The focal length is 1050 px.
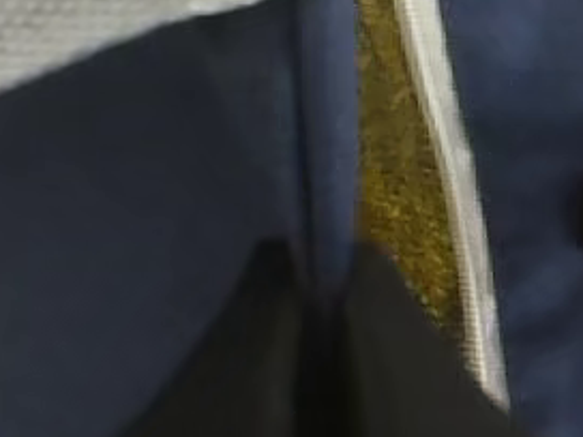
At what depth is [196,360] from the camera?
0.092m

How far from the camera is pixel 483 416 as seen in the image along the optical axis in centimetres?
8.4

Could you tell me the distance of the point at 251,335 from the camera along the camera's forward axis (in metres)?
0.095

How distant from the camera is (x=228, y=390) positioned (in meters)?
0.086

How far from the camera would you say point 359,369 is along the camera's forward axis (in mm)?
92

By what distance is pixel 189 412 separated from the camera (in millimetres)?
84
